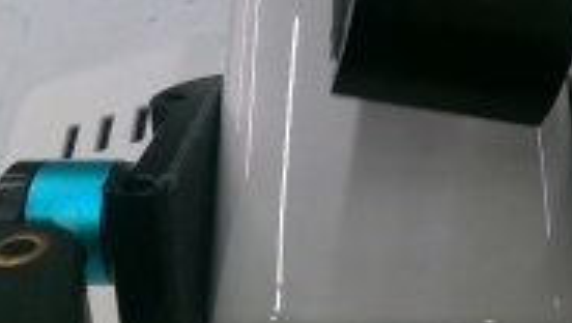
[INFO] pixel (293,256) camera range: 2.9 inches.
[INFO] the flat white power strip at (60,138) depth: 8.8 inches.
[INFO] depth reading for the glossy white plug-in charger block at (402,215): 2.9 inches.
[INFO] pixel (390,296) observed depth: 2.8 inches.
